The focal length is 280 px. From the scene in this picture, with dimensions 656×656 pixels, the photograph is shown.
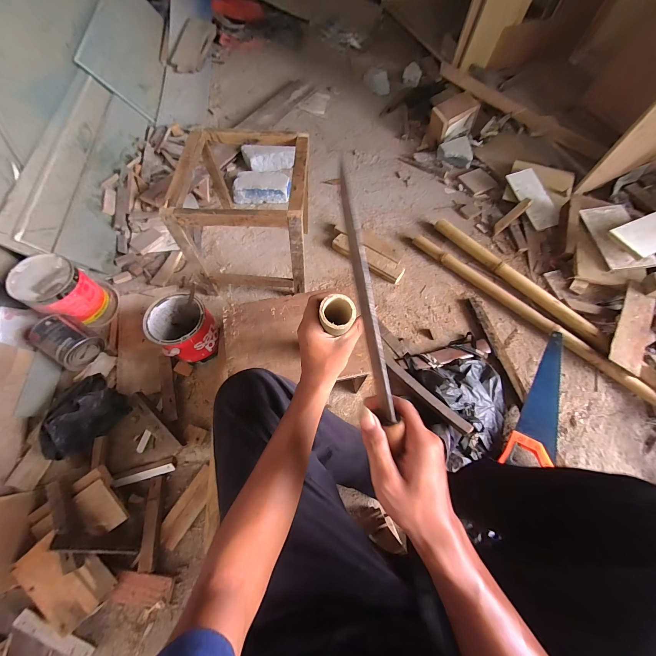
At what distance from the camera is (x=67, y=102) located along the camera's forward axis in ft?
3.338

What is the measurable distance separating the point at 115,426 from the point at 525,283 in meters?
1.293

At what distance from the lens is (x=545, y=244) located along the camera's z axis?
105.3 cm

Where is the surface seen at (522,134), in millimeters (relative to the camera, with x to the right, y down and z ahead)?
(862, -856, 1235)

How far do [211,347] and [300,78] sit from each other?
1.567 metres

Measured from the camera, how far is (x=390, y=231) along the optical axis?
1.045 metres

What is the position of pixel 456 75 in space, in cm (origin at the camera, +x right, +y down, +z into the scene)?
(65.6, -128.8, 142.3)

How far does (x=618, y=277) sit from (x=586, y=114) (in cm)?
100.3

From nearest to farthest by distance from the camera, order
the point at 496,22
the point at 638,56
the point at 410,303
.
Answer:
the point at 410,303, the point at 638,56, the point at 496,22

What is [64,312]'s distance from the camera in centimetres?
77.0

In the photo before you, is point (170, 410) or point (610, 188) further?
point (610, 188)

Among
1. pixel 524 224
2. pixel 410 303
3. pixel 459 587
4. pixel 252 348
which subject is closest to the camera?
pixel 459 587

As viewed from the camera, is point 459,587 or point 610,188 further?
point 610,188

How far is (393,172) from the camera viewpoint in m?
1.194

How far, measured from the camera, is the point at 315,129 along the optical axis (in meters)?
1.314

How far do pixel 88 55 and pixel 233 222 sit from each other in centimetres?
123.5

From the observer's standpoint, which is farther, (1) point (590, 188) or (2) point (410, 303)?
(1) point (590, 188)

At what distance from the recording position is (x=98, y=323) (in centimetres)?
86.4

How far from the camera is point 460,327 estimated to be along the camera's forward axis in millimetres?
879

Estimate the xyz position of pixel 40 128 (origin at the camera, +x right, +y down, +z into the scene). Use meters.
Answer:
(-0.938, -0.653, 0.910)

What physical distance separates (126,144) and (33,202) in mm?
481

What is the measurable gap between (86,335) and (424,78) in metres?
1.918

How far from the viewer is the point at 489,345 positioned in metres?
0.832
